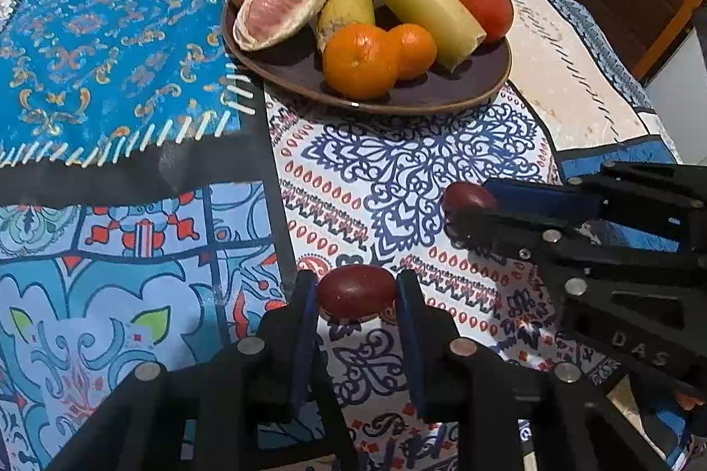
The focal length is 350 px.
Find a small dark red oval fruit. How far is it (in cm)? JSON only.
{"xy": [357, 293], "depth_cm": 11.1}
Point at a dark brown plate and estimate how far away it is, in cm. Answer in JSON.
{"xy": [415, 105], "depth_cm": 16.8}
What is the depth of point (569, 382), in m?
0.061
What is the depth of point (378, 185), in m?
0.161
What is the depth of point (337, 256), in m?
0.142
